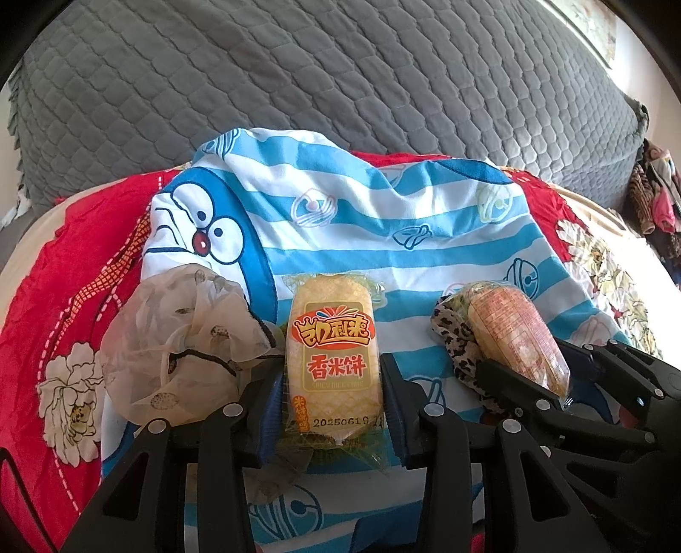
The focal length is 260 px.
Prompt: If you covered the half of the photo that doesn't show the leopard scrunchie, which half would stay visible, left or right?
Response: right

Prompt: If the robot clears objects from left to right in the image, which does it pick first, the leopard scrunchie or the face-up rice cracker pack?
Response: the face-up rice cracker pack

